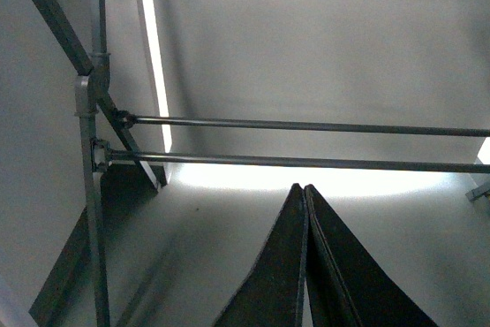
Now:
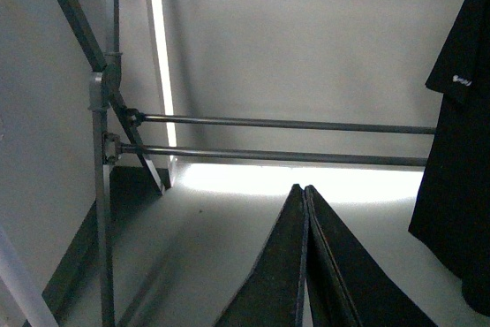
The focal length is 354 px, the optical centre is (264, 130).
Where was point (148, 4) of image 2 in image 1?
out of view
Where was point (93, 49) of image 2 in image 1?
[76, 53]
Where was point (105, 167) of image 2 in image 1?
[95, 174]
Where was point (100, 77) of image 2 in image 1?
[86, 81]
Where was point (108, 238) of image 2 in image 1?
[101, 245]
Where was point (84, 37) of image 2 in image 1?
[65, 41]
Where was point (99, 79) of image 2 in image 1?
[85, 83]
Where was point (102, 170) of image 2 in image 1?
[92, 177]
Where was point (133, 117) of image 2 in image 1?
[124, 120]
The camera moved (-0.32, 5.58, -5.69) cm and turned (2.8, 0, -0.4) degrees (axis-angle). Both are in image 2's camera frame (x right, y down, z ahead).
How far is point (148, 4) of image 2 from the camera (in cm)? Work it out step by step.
Same point in image 1: out of view, so can't triangulate
Estimated depth ≈ 111.1 cm
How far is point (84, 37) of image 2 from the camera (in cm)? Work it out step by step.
Same point in image 1: (65, 41)
Lens distortion: small
With the camera's turn undone = (65, 41) rotated by (-2.8, 0, 0.4) degrees = (68, 58)
Parallax in y = 58 - 37 = 21 px
Pixels from centre = 58 - 130 = -72 px
Depth = (focal length * move down - pixels from centre * move ahead) / parallax = (354 * 5.58 - (-72) * (-5.69)) / 21 = (1975.32 - 409.68) / 21 = 1565.64 / 21 = 74.6 cm
